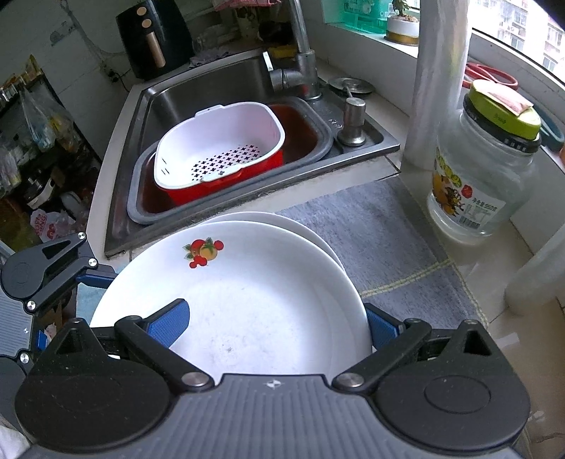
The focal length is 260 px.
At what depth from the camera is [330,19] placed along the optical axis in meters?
0.41

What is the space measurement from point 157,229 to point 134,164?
8.60 inches

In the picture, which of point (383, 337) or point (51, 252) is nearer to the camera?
point (383, 337)

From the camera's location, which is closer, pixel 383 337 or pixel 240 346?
pixel 383 337

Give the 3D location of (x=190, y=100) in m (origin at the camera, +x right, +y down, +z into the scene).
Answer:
(-0.254, -0.435, 0.691)

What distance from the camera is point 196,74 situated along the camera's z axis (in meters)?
0.66

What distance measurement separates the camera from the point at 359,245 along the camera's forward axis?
0.808 ft

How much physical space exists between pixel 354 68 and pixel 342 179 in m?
0.32

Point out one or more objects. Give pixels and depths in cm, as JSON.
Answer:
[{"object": "red basin", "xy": [219, 152], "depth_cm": 47.6}, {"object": "steel sink", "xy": [212, 88], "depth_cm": 68.8}]

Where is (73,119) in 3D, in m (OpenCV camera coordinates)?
(-1.298, -0.796, 1.192)

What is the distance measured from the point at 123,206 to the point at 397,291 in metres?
0.39

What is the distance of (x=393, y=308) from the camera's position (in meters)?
0.21

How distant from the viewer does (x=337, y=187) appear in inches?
11.57

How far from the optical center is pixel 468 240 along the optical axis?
0.22 m

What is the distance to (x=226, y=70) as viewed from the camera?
0.66 metres

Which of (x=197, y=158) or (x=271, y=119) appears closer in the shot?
(x=271, y=119)

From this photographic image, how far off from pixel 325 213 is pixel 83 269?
0.23 metres

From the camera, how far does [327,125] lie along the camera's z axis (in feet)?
1.19
